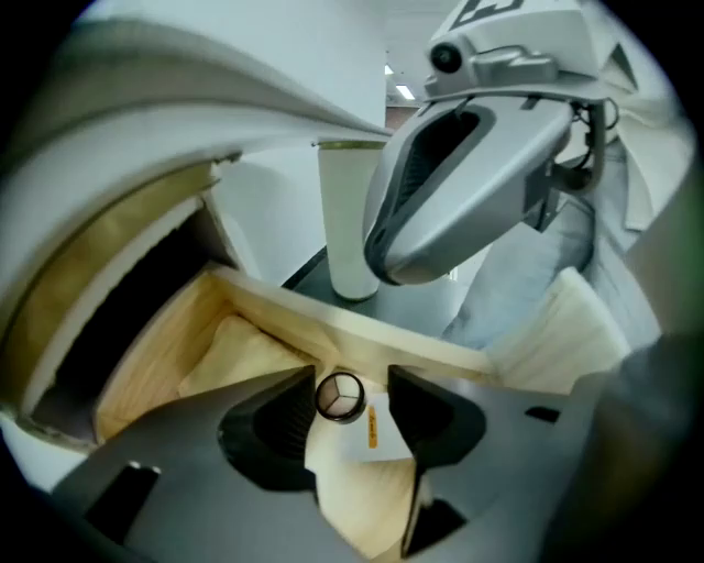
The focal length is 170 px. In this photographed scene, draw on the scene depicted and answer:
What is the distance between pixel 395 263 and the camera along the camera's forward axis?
7.2 centimetres

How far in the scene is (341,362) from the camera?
0.542 ft

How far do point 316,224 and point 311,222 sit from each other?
0.046 meters

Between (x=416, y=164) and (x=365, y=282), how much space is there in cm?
77.2

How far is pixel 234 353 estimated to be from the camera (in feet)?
0.562

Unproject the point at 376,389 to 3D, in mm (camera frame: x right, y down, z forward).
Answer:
(28, 114, 161)

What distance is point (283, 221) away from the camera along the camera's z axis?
2.799ft

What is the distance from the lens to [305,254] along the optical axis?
1.096 meters

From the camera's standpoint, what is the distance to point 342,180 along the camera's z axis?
508 millimetres

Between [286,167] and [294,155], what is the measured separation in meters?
0.079

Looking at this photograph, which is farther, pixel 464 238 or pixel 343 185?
pixel 343 185

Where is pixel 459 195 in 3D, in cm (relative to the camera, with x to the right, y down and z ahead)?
(4.3, -3.5, 5.4)

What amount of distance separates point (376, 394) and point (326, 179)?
0.631 m

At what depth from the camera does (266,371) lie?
165 mm

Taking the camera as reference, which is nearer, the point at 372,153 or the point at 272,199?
the point at 372,153

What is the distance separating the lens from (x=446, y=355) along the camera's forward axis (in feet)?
0.318
